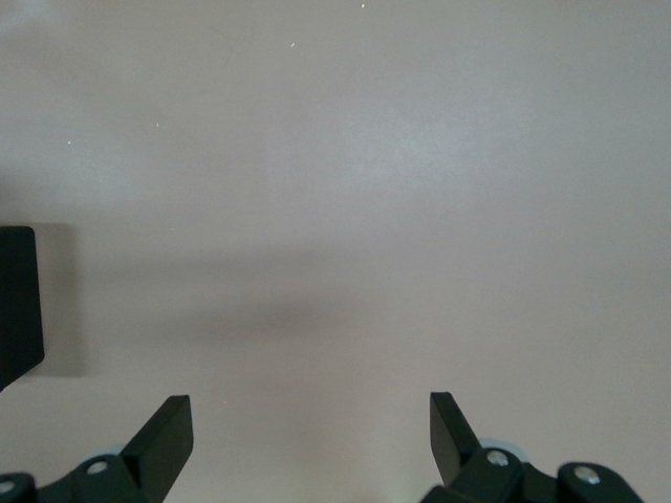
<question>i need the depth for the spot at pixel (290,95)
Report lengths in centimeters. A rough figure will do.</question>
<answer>59 cm</answer>
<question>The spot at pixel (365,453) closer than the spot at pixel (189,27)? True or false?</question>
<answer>False</answer>
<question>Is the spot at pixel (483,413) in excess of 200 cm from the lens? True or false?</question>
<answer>False</answer>
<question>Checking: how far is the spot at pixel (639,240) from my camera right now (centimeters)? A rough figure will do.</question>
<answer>61 cm</answer>
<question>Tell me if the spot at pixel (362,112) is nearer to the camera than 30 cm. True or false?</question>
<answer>False</answer>
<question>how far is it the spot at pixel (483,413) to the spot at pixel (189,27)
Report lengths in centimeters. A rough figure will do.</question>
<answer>74 cm</answer>
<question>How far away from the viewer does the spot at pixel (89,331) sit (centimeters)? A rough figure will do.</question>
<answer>65 cm</answer>
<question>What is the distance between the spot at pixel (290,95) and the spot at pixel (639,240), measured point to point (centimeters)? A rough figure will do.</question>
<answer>57 cm</answer>
